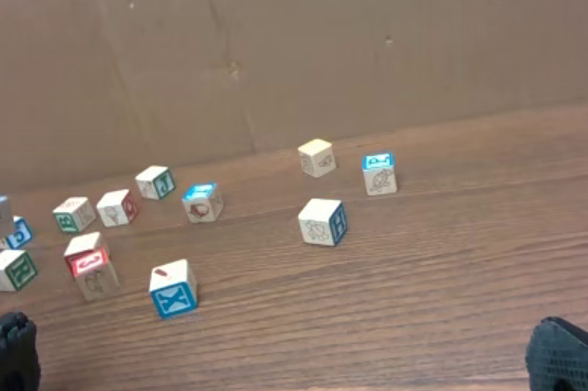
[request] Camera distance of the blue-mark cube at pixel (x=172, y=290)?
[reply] 39.0cm
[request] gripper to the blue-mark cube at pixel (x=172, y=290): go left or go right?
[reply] Left
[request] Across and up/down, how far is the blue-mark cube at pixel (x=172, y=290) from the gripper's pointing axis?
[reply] Left by 9.9cm, down by 18.5cm
